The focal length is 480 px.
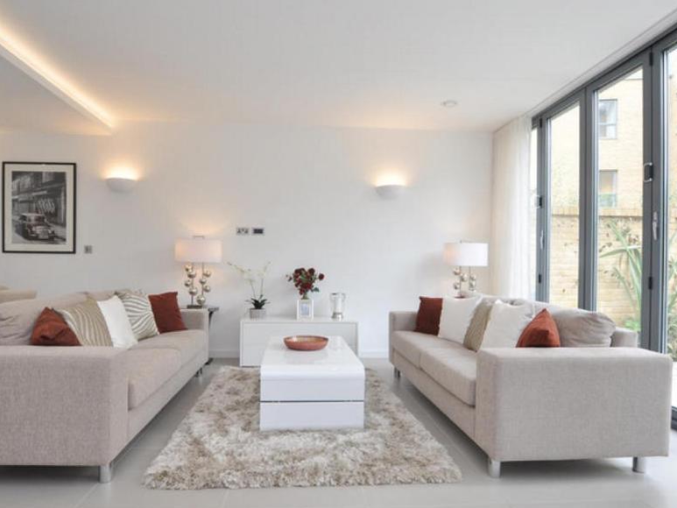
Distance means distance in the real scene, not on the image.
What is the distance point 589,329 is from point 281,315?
3.29 m

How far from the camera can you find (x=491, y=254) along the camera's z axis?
5.38 m

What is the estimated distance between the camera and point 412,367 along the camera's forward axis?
368 cm

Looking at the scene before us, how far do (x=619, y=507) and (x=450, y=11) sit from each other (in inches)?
108

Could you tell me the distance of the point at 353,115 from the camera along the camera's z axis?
4.93 metres

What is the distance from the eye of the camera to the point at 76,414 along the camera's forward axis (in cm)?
209

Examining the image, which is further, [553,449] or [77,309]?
[77,309]

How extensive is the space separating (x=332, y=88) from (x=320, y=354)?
2335 millimetres

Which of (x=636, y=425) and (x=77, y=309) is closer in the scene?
(x=636, y=425)

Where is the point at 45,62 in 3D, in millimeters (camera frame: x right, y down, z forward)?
(-2245, -1459, 3695)

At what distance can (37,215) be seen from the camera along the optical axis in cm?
507

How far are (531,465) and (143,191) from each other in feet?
14.8

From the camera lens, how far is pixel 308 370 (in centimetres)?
274

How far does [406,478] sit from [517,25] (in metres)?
2.79

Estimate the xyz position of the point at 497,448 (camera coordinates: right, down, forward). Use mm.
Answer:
(741, 913, 2209)

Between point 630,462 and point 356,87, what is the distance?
3.33 metres

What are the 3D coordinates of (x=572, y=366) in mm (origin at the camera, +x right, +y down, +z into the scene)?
(1103, 533, 2245)

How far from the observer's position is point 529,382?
2.22 m

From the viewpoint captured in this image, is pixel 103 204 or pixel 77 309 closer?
pixel 77 309

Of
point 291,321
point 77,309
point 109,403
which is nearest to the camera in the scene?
point 109,403

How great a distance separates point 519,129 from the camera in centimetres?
491

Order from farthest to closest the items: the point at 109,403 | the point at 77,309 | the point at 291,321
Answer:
the point at 291,321, the point at 77,309, the point at 109,403

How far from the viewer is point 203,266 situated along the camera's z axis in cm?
518
